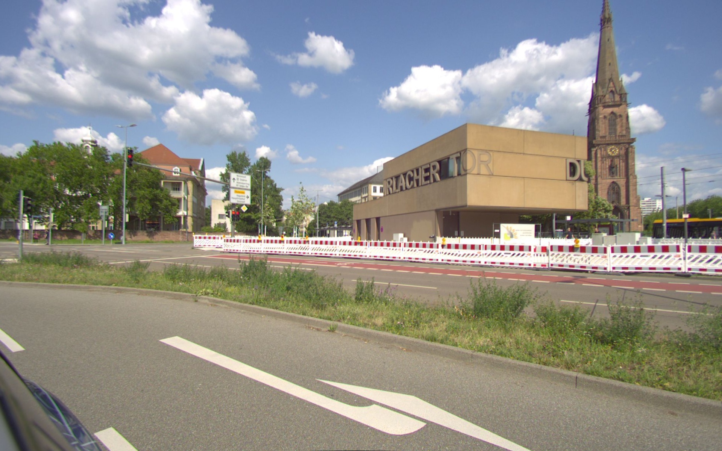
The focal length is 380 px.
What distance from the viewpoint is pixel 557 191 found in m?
23.4

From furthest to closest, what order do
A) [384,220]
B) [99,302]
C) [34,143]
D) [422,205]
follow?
[34,143], [384,220], [422,205], [99,302]

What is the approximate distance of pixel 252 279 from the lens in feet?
30.7

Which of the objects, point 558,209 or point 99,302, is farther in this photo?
point 558,209

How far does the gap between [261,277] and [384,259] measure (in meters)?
12.6

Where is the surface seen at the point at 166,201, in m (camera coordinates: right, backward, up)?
(-40.26, -79.91, 4.78)

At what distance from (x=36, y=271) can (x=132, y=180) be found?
228ft

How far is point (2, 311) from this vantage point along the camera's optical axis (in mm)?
6973

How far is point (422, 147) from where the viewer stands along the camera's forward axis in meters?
26.8

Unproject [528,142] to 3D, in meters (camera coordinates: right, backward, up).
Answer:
(10.48, -22.79, 4.84)

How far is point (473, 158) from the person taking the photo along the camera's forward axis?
21667 millimetres

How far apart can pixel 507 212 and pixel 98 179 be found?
248ft

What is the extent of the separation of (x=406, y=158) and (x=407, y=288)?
65.8ft

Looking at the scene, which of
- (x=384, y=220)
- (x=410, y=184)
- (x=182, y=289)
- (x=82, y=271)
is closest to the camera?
(x=182, y=289)

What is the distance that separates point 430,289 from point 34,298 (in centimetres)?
942

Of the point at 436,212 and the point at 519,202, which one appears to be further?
the point at 436,212

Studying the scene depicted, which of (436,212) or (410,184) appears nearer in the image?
(436,212)

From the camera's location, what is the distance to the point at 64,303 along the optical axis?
7.67 metres

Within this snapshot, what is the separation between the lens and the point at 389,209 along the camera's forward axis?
32.3 metres

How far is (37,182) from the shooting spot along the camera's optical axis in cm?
5986

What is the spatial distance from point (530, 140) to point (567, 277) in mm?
12985

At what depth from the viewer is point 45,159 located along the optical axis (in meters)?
72.3

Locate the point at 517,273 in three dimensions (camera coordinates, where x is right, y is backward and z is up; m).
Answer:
(6.15, -14.21, -1.81)
